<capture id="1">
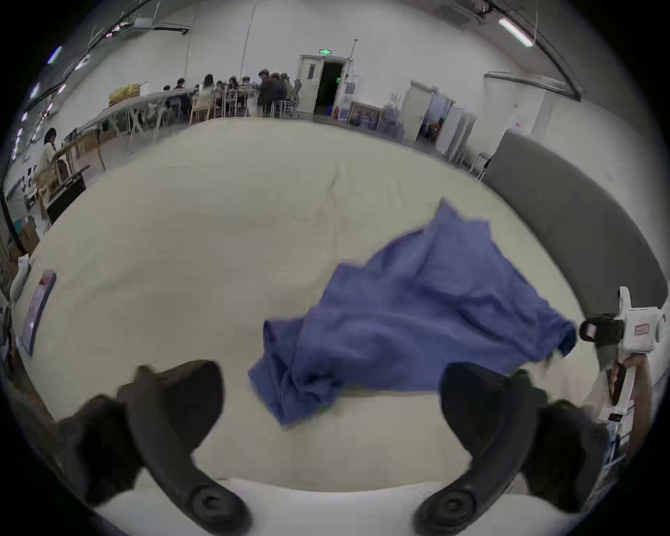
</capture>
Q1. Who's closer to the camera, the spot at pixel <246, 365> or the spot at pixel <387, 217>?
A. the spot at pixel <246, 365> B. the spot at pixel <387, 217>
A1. A

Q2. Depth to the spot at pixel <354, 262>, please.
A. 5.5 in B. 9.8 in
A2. B

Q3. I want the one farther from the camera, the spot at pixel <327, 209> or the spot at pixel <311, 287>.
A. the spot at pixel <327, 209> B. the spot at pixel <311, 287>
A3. A

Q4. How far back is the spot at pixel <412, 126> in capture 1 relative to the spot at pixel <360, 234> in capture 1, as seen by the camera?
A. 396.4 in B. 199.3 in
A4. B

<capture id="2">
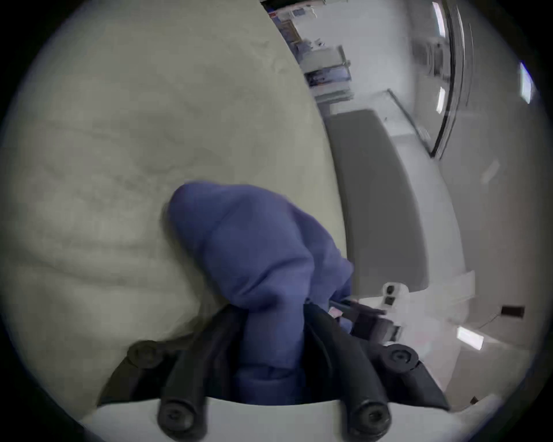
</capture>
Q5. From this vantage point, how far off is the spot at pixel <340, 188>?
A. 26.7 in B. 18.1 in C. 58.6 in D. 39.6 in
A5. D

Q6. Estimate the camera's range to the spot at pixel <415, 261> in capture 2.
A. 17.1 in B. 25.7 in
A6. B

